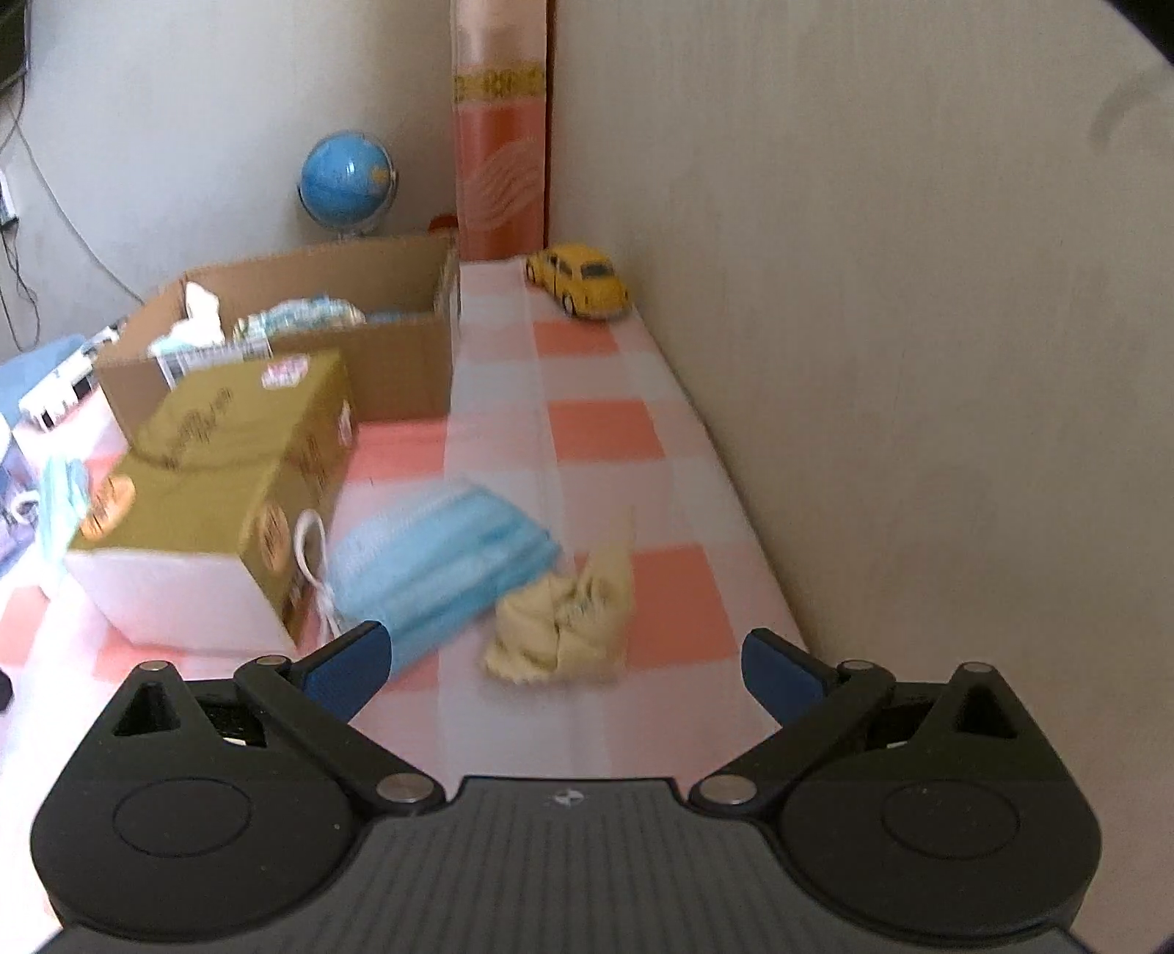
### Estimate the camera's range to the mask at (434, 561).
I'd estimate 18.8 centimetres.

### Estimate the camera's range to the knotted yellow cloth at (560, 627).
I'd estimate 17.3 centimetres.

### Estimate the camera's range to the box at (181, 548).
I'd estimate 14.6 centimetres.

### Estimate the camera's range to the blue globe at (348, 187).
I'd estimate 87.7 centimetres.

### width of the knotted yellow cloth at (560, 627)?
It measures about 4.5 centimetres.

